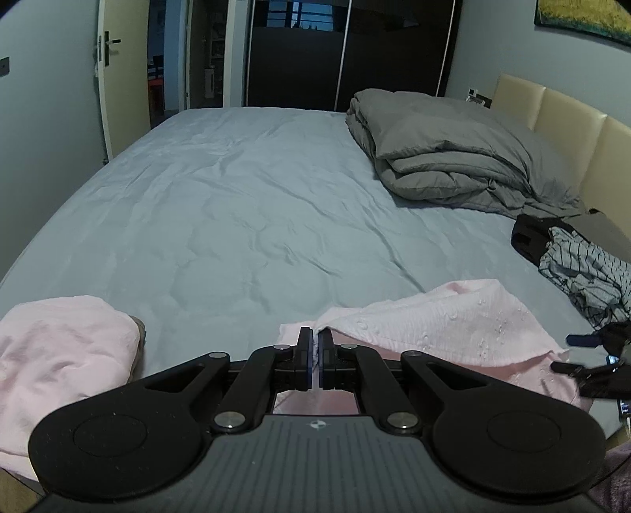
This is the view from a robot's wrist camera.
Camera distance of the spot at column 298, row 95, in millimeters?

2144

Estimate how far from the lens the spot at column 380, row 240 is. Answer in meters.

0.581

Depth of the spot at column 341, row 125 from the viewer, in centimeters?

125.2

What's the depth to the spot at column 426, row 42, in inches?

72.2

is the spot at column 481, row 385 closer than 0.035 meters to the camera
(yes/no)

no

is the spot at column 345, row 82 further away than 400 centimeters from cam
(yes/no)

no

